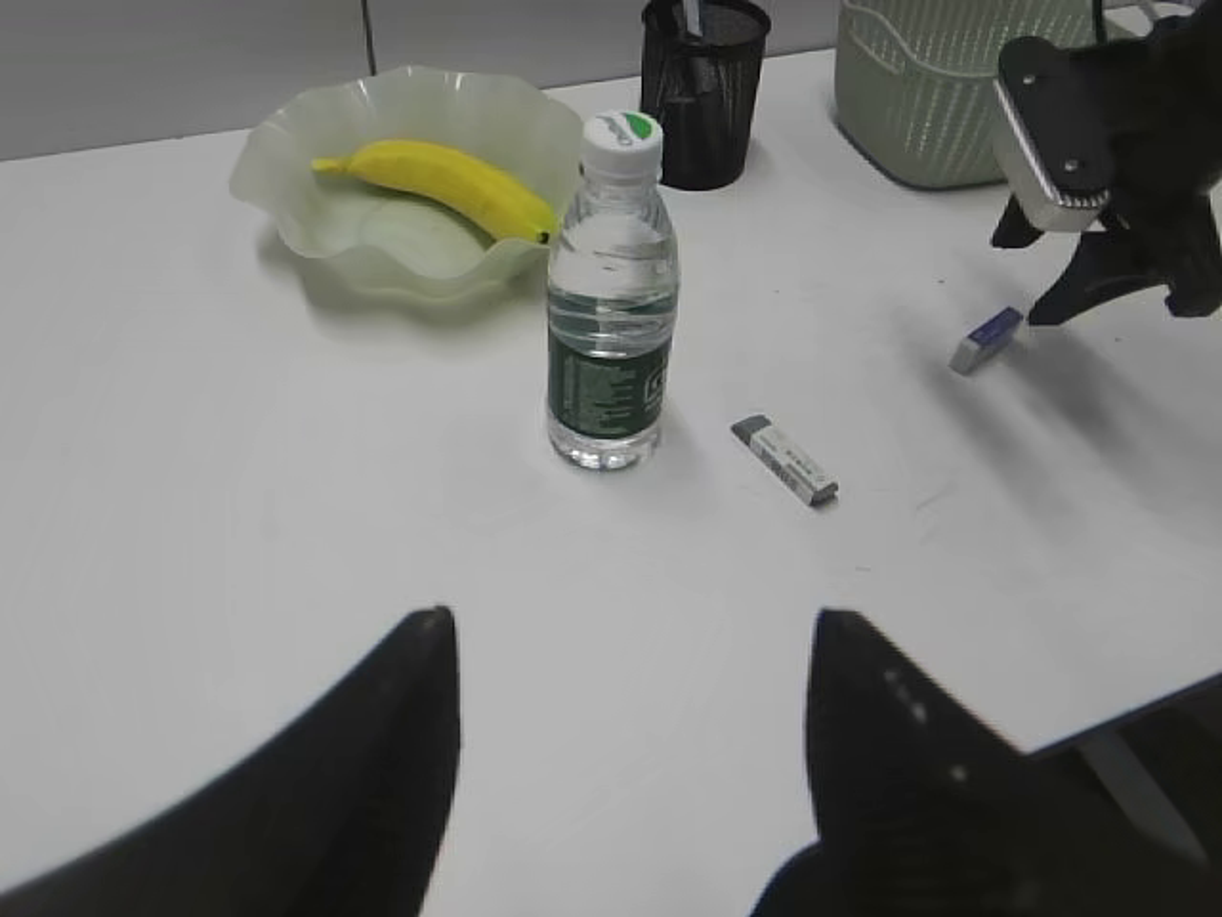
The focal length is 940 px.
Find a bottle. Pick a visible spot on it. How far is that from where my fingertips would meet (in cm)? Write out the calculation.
Where the fingertips would meet: pixel (632, 702), depth ≈ 12.0 cm
Bottle: pixel (611, 318), depth ≈ 39.8 cm
Ahead = object depth - fingertip depth = 39.8 - 12.0 = 27.8 cm
Right of the fingertips ≈ -0.2 cm
Down from the fingertips ≈ -8.1 cm
Total distance = sqrt(ahead^2 + right^2 + down^2) = sqrt(27.8^2 + (-0.2)^2 + (-8.1)^2) = 29.0 cm
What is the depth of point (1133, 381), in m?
0.535
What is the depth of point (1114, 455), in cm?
49.5
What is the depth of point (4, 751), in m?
0.356
